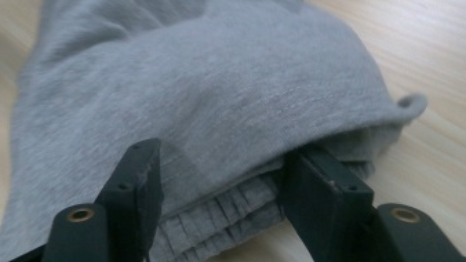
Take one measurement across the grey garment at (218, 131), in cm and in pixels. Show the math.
True size ≈ 19.7 cm
Edges: (13, 131), (399, 131)
Size in the image = 399 - 13 = 386 px
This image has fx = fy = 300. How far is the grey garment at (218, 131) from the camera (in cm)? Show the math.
Depth = focal length · true size / size in the image = 300 · 19.7 / 386 = 15.3 cm
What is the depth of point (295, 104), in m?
0.096
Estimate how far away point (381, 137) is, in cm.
11.8
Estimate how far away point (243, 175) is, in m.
0.099
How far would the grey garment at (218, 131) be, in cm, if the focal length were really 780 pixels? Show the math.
Depth = focal length · true size / size in the image = 780 · 19.7 / 386 = 39.8 cm
